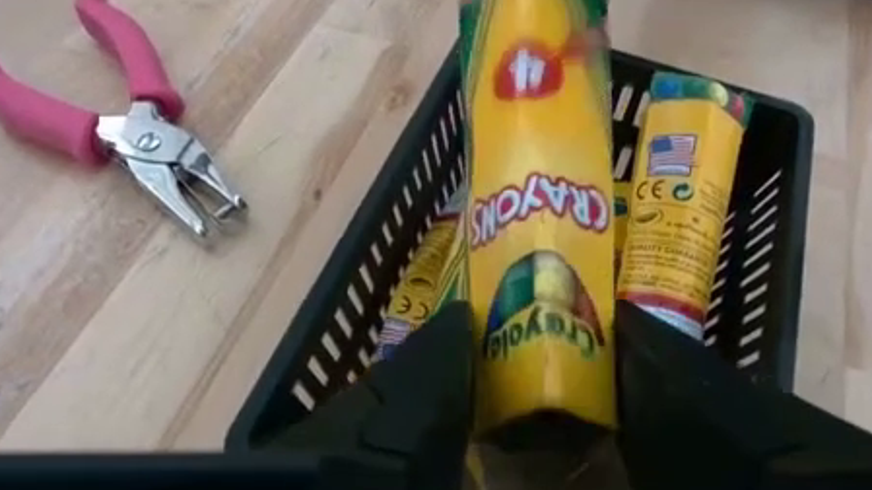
The straight-line distance between the gripper tips and the crayon box seen at x=529, y=214 is 0.020 metres.
